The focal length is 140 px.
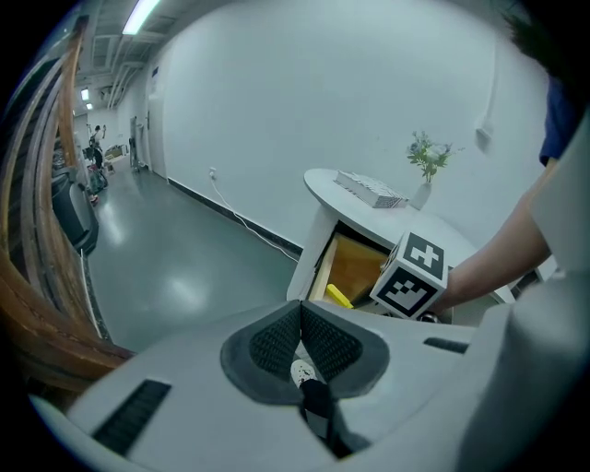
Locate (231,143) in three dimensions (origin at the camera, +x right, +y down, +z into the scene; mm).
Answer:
(-502, -697, 896)

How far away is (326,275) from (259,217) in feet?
3.110

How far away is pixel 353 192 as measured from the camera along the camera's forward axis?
36.2 centimetres

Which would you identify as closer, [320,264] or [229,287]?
[320,264]

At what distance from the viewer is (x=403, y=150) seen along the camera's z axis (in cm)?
53.2

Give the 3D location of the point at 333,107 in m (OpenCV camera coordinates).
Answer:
(0.185, -0.660, 0.562)

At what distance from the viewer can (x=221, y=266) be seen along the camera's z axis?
0.909 meters

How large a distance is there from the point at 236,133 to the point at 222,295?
1.127 m

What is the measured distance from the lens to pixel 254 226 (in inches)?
46.78

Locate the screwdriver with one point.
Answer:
[338, 296]

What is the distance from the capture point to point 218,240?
3.537 feet

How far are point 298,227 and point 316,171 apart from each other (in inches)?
22.81

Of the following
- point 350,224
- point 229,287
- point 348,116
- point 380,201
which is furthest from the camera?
point 229,287

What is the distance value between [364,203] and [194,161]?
1640 millimetres

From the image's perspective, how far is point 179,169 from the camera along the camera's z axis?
132.0 centimetres

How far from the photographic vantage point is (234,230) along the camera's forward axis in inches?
47.10

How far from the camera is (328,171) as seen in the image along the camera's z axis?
51.7 cm

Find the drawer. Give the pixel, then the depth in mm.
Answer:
(355, 268), 446 mm

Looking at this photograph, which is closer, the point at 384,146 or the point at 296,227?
the point at 384,146
